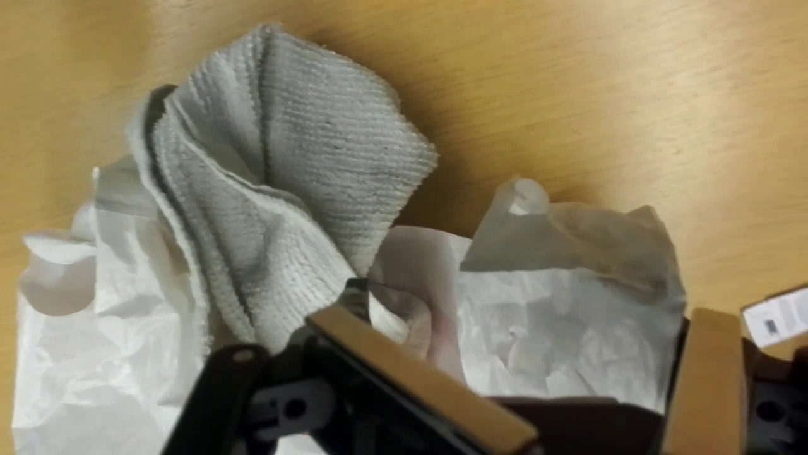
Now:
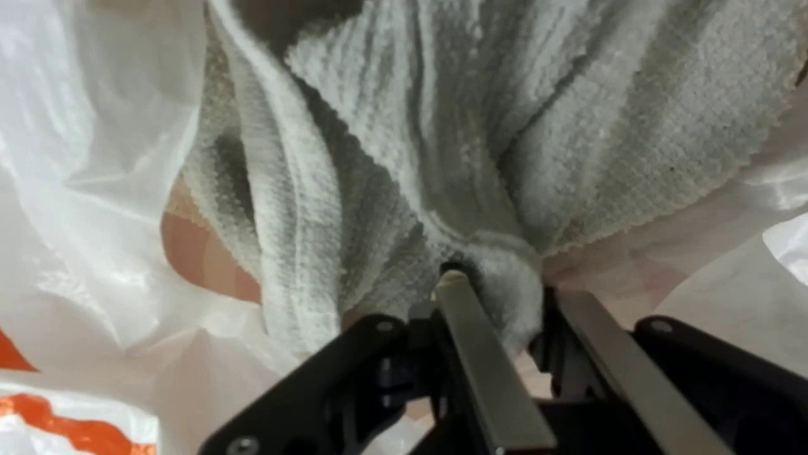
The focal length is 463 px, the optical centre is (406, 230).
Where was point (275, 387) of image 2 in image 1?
on the gripper
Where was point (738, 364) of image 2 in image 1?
on the gripper
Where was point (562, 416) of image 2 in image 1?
on the gripper
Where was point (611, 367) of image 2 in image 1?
on the gripper
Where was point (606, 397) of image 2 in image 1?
on the gripper
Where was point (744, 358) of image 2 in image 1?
on the gripper
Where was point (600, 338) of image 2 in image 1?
on the gripper
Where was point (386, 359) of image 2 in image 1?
on the gripper
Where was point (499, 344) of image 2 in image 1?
on the gripper
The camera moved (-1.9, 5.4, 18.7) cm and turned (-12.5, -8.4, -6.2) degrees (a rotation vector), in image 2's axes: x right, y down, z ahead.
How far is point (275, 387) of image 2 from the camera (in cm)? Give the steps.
In image 1: it moves with the camera, so can't triangulate
Depth ≈ 9.3 cm
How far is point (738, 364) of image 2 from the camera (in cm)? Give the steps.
In image 1: it moves with the camera, so can't triangulate
Depth ≈ 10.5 cm
